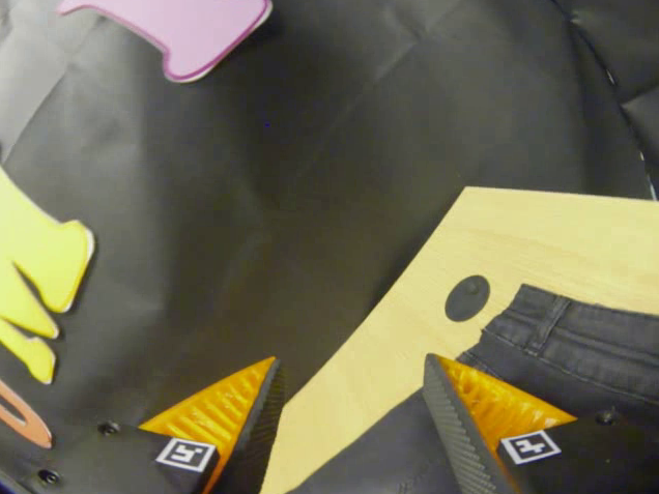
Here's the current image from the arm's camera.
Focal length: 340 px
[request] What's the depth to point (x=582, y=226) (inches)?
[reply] The camera is 8.9 in from point (x=582, y=226).
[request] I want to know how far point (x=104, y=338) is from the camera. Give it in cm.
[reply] It's roughly 35.4 cm from the lens.
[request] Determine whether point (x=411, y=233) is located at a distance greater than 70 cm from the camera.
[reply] No
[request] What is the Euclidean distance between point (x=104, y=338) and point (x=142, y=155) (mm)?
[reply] Roughly 271 mm in a straight line.
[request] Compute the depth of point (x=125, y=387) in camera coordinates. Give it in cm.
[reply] 37.6 cm, roughly.
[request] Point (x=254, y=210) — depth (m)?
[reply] Point (x=254, y=210) sits about 0.361 m away.
